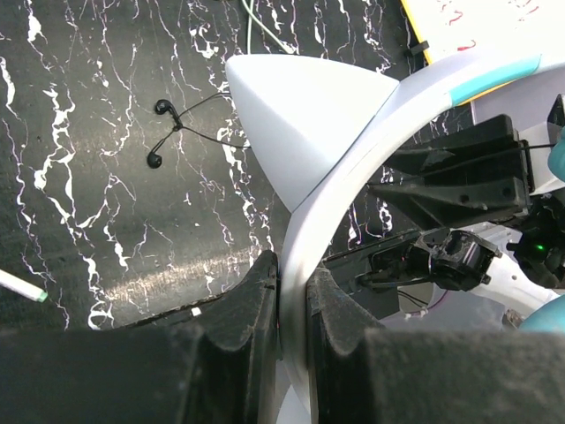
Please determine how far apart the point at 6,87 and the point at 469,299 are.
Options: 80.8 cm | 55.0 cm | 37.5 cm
80.8 cm
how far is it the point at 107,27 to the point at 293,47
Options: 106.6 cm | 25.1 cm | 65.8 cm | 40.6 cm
25.1 cm
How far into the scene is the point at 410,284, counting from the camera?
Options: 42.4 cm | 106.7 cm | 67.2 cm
67.2 cm
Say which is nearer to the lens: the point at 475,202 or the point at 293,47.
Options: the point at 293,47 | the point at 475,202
the point at 475,202
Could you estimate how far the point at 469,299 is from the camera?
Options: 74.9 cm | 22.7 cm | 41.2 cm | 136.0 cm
74.9 cm
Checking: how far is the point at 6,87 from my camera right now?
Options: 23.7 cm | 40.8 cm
40.8 cm
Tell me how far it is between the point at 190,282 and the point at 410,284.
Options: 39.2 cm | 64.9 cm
39.2 cm
